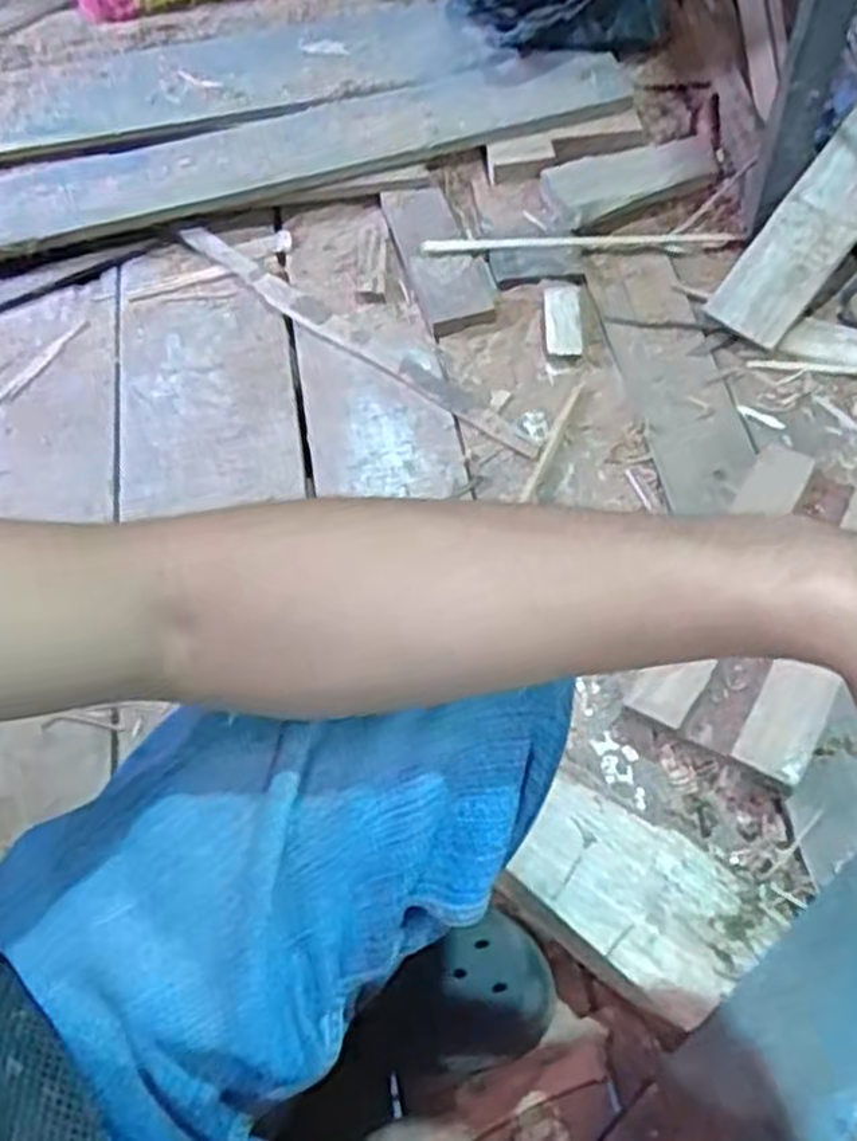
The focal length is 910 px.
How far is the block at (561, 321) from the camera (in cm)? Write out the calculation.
Edge pixels: (560, 284), (566, 360)
Real span ≈ 8.1 cm
Span in the image = √((566 - 560)² + (360 - 284)²) = 76 px
Distance from the camera = focal length × real span / span in the image = 910 × 8.1 / 76 = 97.0 cm
